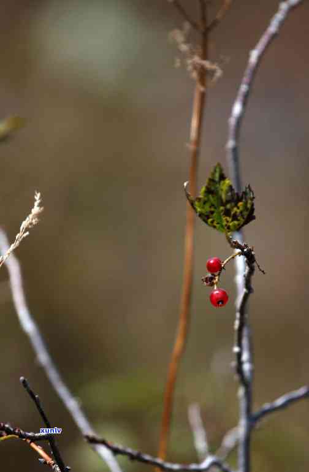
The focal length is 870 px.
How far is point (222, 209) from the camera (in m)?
0.36
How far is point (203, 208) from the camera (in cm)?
36.3
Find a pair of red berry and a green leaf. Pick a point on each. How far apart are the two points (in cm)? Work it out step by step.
Pair of red berry: at (216, 293), depth ≈ 38.5 cm
Green leaf: at (223, 203), depth ≈ 36.2 cm
Difference in the image plane ≈ 3.9 cm
Depth difference = 38.5 - 36.2 = 2.3 cm
Distance = √(difference in the image plane² + depth difference²) = √(3.9² + 2.3²) = 4.5 cm
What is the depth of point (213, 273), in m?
0.38
